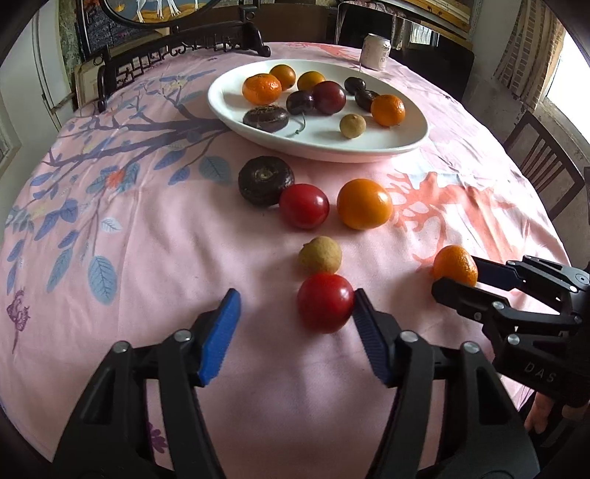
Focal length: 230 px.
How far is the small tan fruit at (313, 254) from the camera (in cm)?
13.1
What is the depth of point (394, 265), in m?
0.145
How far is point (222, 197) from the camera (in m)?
0.163
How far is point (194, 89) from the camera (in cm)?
26.8
